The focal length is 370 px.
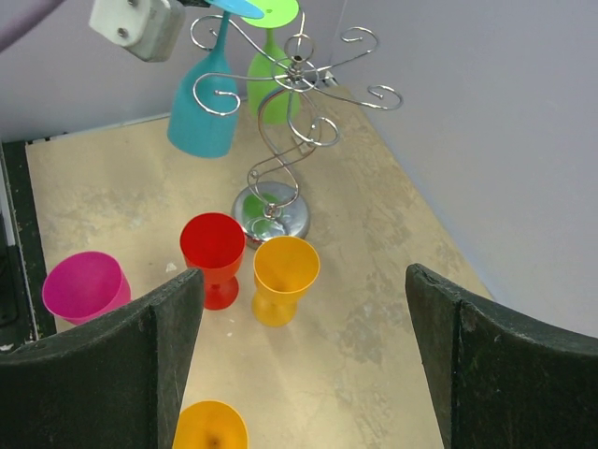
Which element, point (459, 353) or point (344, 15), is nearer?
point (459, 353)

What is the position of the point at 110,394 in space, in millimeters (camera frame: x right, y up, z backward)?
(-42, -35, -78)

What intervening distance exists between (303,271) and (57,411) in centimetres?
45.7

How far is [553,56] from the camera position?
19.48 inches

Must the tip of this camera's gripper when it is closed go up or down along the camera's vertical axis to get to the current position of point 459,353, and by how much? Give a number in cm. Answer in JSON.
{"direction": "down", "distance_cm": 1.7}

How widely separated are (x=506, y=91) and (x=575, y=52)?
0.102 meters

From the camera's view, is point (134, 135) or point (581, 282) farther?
point (134, 135)

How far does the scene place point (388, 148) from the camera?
0.844m

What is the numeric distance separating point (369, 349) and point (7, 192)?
2.246ft

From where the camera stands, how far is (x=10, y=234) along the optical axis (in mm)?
602

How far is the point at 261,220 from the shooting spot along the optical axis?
0.676m

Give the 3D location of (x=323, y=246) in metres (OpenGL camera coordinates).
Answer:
(0.034, -0.032, -0.686)

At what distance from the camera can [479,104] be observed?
0.614 meters

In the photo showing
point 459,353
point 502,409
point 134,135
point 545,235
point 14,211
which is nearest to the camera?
point 502,409

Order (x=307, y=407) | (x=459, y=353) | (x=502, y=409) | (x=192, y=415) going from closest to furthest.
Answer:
(x=502, y=409), (x=459, y=353), (x=192, y=415), (x=307, y=407)

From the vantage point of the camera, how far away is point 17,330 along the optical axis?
528 mm

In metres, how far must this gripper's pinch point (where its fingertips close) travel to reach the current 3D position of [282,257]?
0.373

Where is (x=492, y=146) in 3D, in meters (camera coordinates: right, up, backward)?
(0.318, 0.140, -0.616)

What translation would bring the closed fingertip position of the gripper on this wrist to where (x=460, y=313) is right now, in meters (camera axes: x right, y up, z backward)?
(0.042, -0.006, 0.053)

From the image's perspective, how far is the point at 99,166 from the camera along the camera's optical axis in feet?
2.269

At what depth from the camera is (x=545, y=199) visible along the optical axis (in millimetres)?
565

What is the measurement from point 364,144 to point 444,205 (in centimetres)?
22.4

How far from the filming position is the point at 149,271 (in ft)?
1.993

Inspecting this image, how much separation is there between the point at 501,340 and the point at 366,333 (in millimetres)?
565

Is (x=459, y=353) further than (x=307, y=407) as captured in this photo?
No

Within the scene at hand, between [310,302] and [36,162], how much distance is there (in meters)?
0.569

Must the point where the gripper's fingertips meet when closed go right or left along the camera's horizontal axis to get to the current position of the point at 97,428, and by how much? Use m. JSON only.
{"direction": "left", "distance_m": 0.041}
